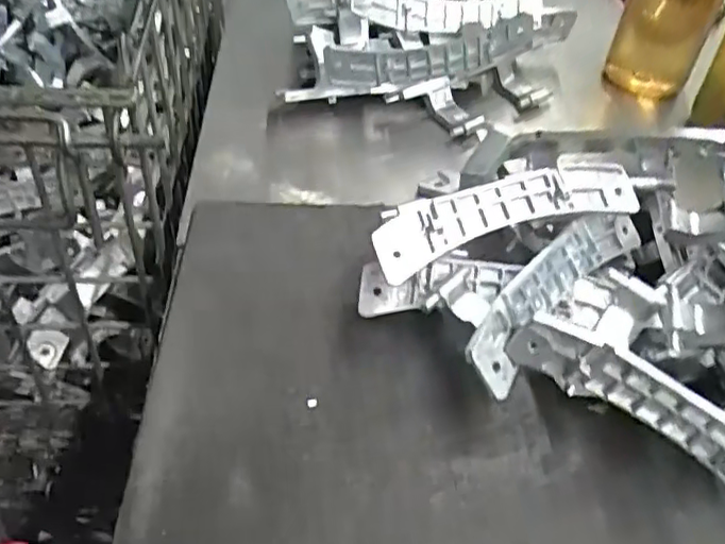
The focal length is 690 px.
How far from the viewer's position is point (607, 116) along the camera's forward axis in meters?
0.59

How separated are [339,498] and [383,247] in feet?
0.40

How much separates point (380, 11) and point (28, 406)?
44.6cm

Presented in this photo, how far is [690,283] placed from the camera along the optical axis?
35.1cm

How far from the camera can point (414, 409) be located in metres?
0.35

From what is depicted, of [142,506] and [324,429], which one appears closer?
[142,506]

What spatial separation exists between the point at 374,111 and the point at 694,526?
36.4cm

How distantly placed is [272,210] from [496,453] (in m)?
0.22

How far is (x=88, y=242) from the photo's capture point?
1.938 ft

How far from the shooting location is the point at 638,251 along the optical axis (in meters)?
0.41

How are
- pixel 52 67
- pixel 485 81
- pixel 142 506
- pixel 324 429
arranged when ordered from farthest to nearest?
pixel 52 67 > pixel 485 81 > pixel 324 429 > pixel 142 506

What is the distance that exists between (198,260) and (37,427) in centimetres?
30.3

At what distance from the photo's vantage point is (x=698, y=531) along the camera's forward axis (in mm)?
319

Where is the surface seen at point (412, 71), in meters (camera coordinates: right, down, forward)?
(0.038, -0.152, 0.522)

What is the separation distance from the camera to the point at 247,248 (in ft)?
1.43

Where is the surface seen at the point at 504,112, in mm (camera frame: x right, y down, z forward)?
(115, -130, 556)

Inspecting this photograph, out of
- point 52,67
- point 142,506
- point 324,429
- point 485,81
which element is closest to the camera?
point 142,506

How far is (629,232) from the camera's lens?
15.73 inches

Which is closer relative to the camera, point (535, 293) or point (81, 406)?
point (535, 293)

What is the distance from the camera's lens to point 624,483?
0.33 metres

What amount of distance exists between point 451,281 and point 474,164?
0.368 feet

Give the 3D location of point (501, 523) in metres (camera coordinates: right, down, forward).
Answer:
(0.063, 0.115, 0.314)

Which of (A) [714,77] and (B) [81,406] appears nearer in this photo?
(A) [714,77]
